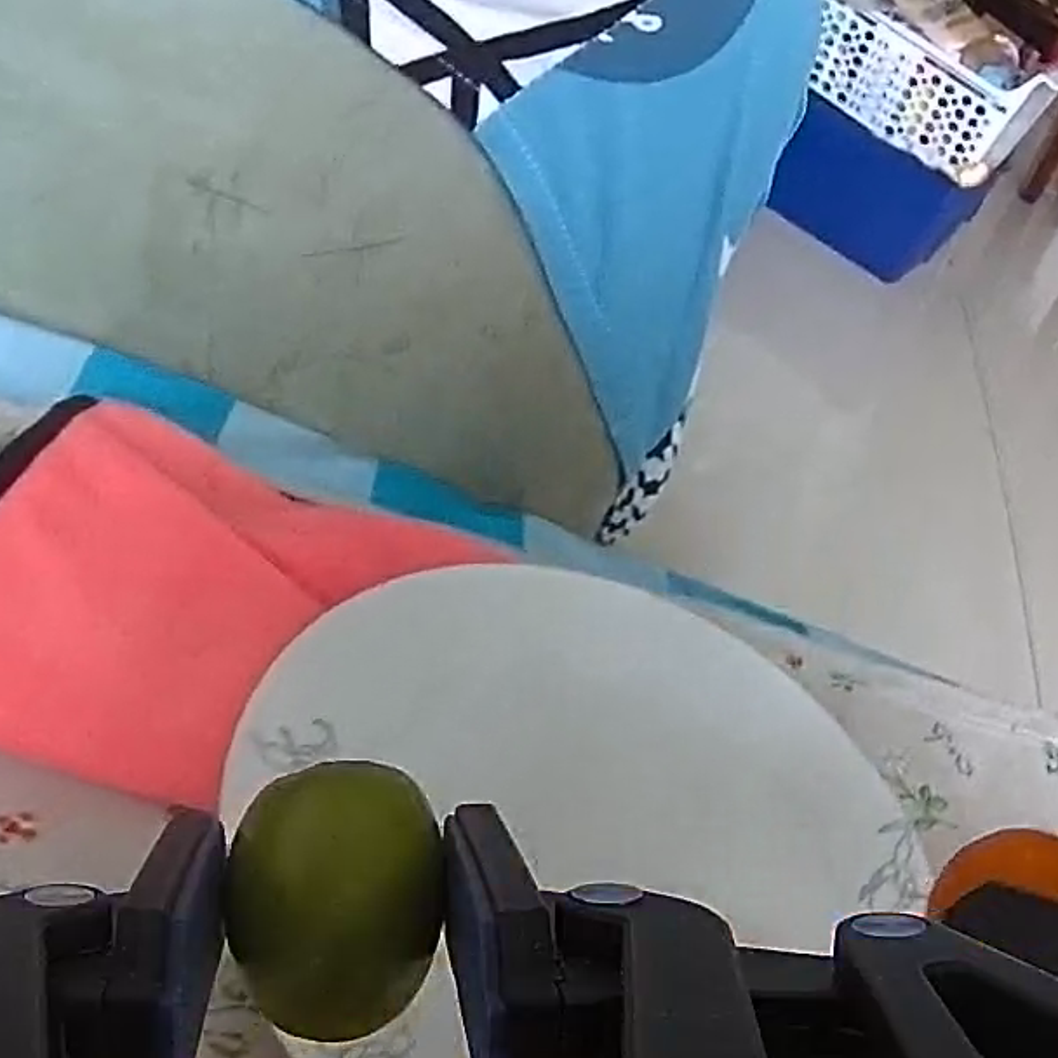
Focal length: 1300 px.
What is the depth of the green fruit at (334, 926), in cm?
14.5
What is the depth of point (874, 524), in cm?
119.7
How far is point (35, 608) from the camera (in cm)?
31.4
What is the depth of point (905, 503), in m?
1.249
